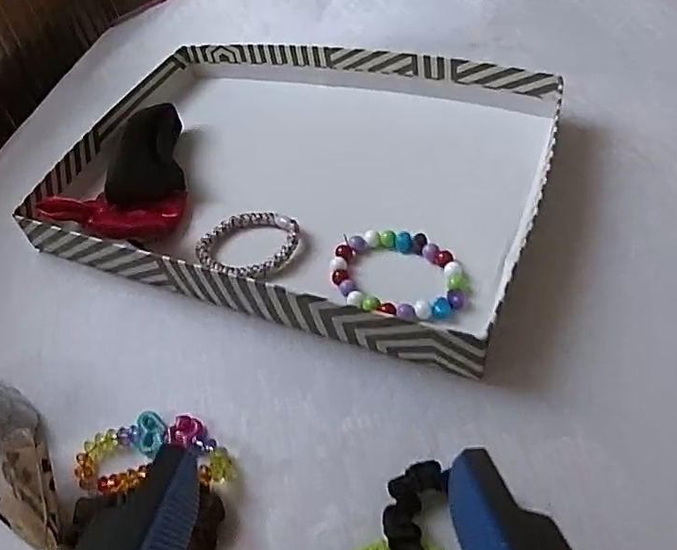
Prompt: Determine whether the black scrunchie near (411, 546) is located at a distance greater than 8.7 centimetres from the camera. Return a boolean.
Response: true

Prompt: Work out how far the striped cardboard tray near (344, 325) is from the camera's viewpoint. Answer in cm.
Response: 28 centimetres

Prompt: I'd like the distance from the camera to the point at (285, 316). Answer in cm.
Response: 29 centimetres

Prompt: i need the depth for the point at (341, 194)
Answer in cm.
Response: 36 centimetres

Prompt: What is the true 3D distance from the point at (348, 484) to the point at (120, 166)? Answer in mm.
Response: 256 millimetres

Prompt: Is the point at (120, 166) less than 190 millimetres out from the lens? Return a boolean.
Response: false

